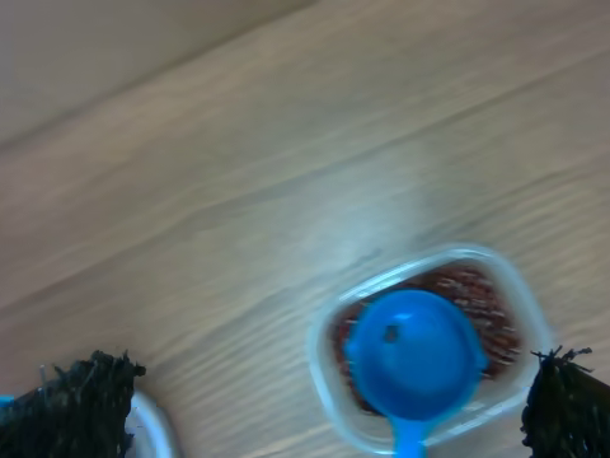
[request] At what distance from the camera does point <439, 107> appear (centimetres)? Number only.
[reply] 37.0
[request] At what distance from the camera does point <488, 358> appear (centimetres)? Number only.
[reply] 29.1
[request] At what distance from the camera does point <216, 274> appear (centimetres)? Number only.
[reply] 38.7
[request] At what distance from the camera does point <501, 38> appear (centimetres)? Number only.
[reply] 36.8
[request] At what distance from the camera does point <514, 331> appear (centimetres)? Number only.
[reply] 28.8
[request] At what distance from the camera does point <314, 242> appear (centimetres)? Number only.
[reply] 37.4
